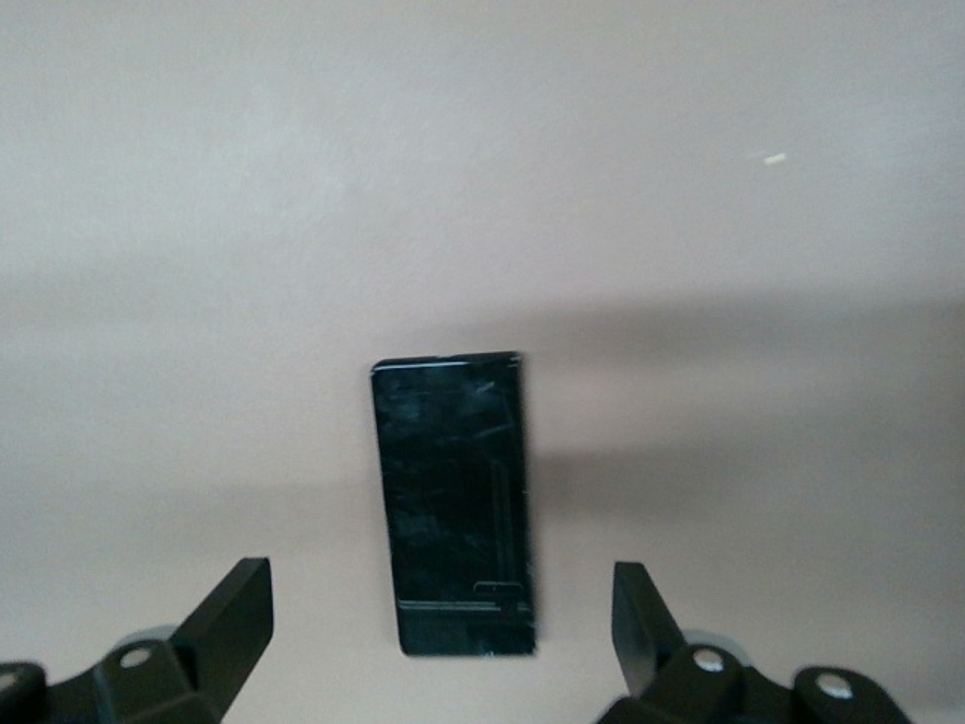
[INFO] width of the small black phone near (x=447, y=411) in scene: 2.7 in.
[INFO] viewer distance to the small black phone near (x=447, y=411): 10.9 in.
